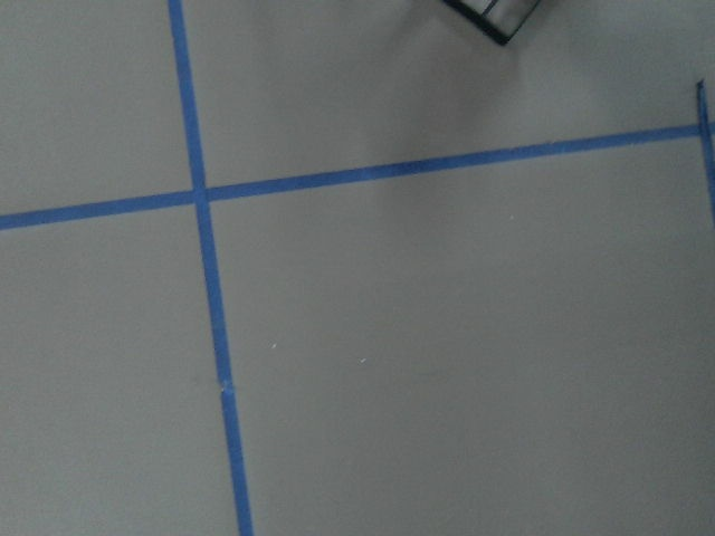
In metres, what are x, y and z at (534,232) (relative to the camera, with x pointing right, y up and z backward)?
(0.136, 0.030, -0.402)

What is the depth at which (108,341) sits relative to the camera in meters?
0.36

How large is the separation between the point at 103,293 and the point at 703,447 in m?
0.47

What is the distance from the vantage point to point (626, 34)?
41.7 cm

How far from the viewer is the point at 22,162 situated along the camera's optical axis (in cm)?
35.7

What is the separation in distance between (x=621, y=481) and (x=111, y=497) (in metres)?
0.38

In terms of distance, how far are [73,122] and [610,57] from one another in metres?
0.41

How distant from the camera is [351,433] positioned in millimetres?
379

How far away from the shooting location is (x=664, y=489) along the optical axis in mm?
408

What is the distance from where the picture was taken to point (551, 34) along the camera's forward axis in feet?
1.34

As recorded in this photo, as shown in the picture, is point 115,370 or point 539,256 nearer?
point 115,370

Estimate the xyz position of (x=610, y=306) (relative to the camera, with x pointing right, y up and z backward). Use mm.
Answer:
(198, -28, -408)

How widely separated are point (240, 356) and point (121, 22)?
0.828ft

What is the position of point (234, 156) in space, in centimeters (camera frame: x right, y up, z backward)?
(-8.9, 8.3, -37.5)

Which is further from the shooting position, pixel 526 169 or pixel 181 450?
pixel 526 169

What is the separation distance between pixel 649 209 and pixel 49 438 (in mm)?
476

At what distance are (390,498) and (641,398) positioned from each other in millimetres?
212

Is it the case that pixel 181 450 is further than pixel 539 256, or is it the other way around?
pixel 539 256

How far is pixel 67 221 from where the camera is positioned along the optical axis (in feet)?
1.18

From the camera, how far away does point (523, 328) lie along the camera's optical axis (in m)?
0.40

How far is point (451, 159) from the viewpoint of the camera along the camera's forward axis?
0.40 meters
